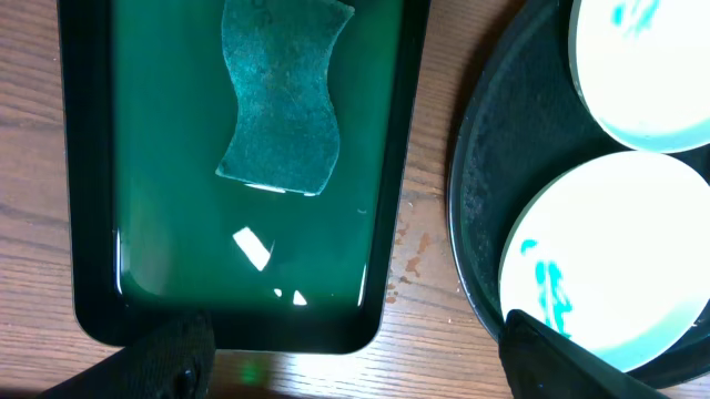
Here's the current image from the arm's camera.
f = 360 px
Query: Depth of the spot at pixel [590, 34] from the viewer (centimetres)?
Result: Maybe 23.2 centimetres.
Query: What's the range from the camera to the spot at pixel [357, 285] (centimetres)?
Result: Around 27.4 centimetres.
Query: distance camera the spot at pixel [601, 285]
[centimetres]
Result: It's 29.4 centimetres away.
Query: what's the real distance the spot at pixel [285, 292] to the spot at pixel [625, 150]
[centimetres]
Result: 27.9 centimetres
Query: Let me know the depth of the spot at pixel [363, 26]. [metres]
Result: Maybe 0.231 metres.
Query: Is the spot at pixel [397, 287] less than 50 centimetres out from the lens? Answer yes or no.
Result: Yes.
